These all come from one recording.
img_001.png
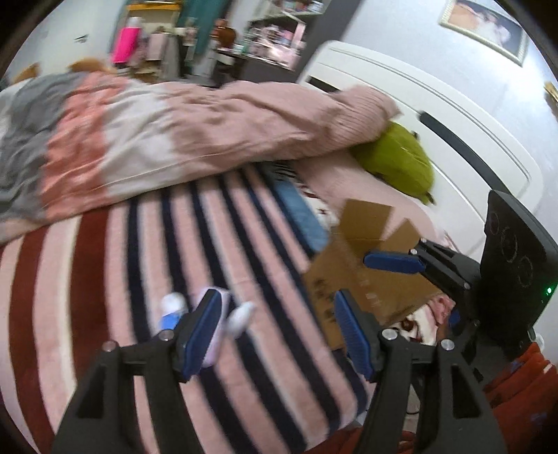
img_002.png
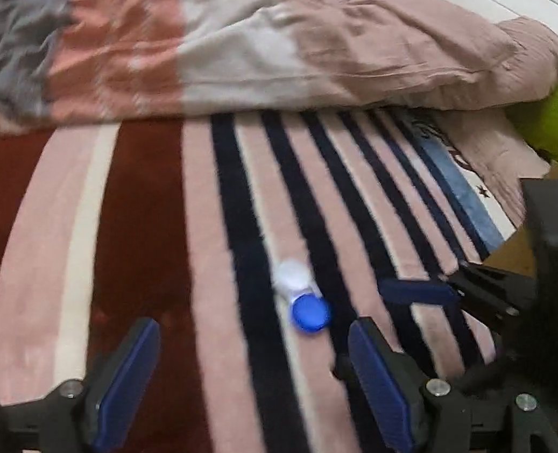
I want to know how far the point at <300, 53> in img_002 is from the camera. 39.2 centimeters
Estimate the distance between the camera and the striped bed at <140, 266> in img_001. 28.4 centimeters
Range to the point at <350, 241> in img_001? 35.1 centimeters
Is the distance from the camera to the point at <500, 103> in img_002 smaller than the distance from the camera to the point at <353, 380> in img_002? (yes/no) no
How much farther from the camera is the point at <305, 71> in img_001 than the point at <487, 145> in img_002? 58.9 centimeters
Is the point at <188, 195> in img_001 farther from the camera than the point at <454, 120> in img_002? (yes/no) no
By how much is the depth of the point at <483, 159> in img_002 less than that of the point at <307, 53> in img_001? 49.4 centimeters
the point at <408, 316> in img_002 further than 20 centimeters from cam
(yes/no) yes
